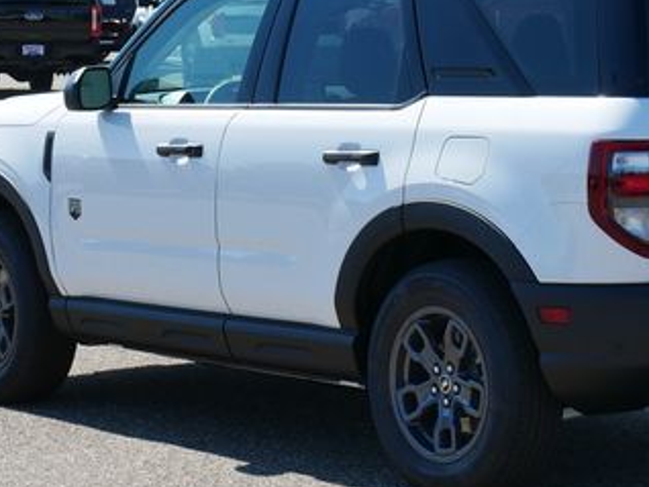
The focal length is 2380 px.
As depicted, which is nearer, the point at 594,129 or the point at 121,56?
the point at 594,129

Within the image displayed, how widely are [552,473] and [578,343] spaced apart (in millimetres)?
1076

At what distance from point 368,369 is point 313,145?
803mm

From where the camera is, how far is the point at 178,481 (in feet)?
26.7

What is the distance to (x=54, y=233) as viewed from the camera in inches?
370

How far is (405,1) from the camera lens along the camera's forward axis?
26.4ft

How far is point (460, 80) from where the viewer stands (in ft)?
25.5

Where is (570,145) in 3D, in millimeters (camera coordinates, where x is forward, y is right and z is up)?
(7217, 749, 298)

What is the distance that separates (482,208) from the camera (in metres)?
7.50

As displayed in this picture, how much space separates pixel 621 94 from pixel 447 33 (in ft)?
2.70

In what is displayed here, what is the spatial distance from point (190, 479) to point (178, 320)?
2.71 ft

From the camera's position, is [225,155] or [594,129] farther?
[225,155]

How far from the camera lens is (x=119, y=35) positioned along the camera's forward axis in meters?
46.6

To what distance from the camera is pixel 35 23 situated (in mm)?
35253

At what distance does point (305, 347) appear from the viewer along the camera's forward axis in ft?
27.1

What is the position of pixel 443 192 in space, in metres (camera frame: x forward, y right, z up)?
(7.64, 0.38, 0.16)

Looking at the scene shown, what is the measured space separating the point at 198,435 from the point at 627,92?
2.59 m

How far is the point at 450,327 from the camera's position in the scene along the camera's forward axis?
25.4 feet

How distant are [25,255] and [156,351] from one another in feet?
2.79

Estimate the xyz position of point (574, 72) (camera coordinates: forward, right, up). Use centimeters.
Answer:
(740, 78, 54)

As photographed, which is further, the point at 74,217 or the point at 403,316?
the point at 74,217
